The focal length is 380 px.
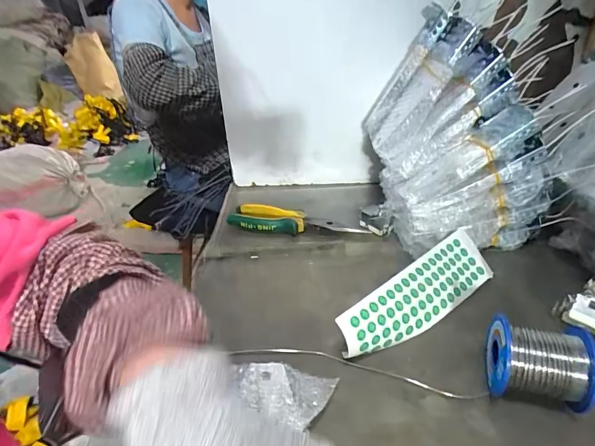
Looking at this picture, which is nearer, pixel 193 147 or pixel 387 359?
pixel 387 359

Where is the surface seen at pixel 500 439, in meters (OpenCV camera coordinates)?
(0.151, 0.162, 0.285)

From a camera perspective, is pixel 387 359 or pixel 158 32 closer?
pixel 387 359

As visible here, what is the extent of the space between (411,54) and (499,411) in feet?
1.39

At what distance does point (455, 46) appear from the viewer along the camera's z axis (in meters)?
0.43

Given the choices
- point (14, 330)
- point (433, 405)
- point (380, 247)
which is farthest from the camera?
point (380, 247)

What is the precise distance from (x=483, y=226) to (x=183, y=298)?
363 millimetres

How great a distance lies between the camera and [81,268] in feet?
0.91

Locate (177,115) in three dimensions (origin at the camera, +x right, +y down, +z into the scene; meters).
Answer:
(-0.345, -0.309, 1.100)

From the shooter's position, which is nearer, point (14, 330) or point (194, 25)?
point (14, 330)

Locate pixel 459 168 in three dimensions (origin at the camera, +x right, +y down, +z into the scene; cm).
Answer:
(18.3, -6.1, 43.0)

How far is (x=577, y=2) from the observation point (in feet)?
1.65

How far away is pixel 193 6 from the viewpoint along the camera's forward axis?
1.14 m

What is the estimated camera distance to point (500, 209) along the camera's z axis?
1.461ft

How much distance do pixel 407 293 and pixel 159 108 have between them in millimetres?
726

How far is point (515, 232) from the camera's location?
1.519 feet

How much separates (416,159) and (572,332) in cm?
25.4

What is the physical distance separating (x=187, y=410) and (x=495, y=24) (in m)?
0.56

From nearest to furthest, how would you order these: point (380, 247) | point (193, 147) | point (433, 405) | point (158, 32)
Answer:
point (433, 405), point (380, 247), point (158, 32), point (193, 147)

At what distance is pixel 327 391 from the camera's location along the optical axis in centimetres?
30.8

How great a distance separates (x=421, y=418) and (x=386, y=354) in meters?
0.06

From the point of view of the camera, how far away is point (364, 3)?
13.35 inches

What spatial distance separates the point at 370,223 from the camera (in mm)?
518
